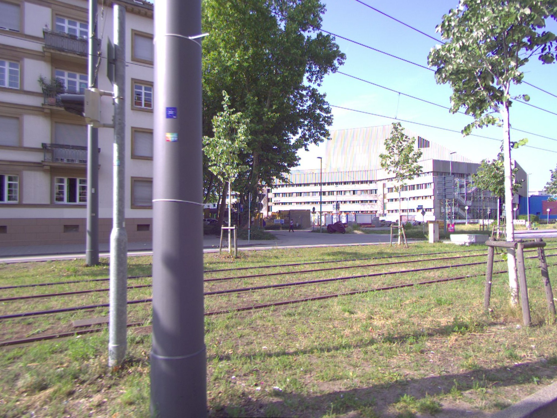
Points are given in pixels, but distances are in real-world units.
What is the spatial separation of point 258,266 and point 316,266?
1.86 m

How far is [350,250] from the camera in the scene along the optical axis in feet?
50.0

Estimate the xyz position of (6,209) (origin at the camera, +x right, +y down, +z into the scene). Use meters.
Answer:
(-15.35, 0.01, 18.52)

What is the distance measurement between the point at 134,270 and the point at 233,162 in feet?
16.8

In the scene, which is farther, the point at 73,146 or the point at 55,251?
the point at 73,146

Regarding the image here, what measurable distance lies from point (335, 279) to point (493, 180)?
20199mm

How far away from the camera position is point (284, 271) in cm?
992

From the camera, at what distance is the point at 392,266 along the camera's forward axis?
426 inches

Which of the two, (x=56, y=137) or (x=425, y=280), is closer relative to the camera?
(x=425, y=280)

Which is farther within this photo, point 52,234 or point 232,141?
point 52,234

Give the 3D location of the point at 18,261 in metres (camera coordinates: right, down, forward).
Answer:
(-9.79, 1.90, 12.39)

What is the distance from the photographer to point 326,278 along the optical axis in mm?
8905

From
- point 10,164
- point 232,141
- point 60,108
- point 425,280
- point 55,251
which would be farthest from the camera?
point 10,164

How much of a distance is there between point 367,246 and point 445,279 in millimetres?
8496

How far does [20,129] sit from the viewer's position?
1900 cm

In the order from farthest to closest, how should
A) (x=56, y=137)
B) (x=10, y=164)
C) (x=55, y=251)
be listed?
(x=56, y=137) → (x=10, y=164) → (x=55, y=251)

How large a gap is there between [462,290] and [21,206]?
21973 mm

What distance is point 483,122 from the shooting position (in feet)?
17.5

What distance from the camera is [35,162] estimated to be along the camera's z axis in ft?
63.2

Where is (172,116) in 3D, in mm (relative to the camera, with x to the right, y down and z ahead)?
(-693, -582, 2211)

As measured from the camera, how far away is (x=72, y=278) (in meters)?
8.76

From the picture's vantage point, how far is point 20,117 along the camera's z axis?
62.3 feet

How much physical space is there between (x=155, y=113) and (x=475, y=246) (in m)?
18.3
